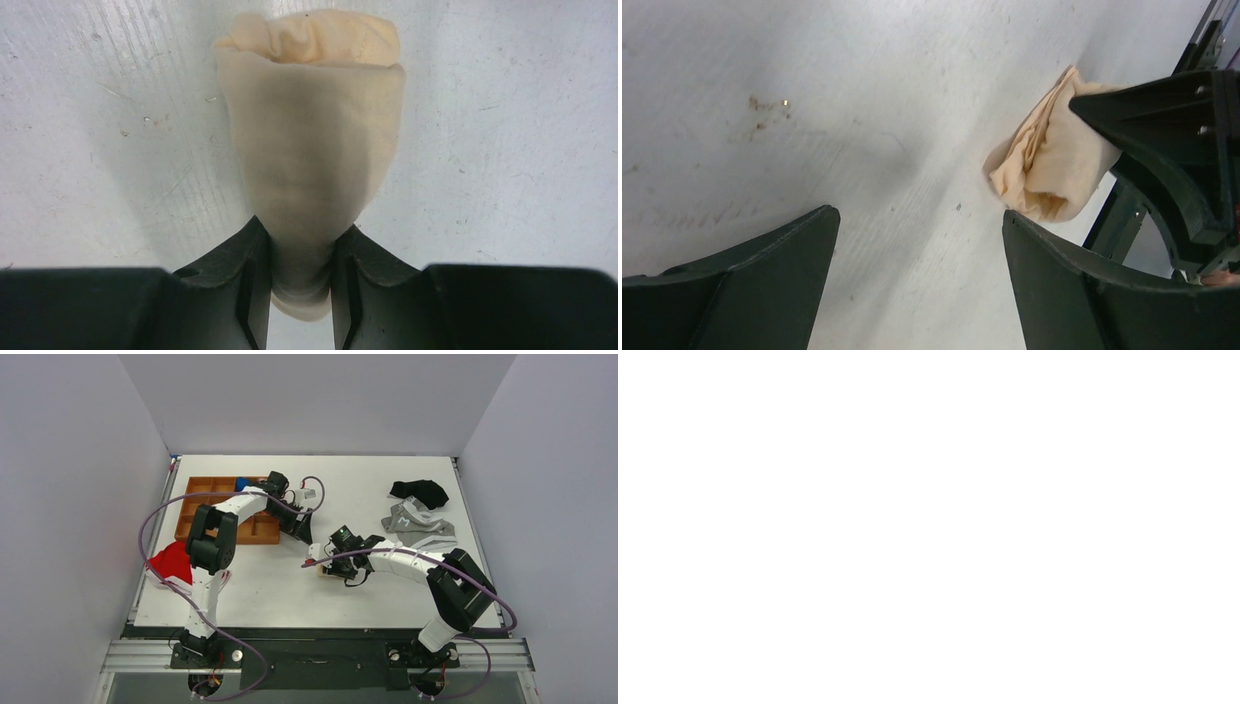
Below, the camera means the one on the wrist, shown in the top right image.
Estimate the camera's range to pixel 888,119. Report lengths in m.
About 0.158 m
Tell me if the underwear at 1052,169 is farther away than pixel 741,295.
Yes
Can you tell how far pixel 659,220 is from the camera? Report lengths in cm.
About 11.1 cm
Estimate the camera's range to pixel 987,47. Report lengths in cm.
About 18.5 cm
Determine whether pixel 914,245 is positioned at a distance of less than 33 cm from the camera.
Yes
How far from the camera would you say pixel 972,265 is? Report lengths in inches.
About 9.4 in
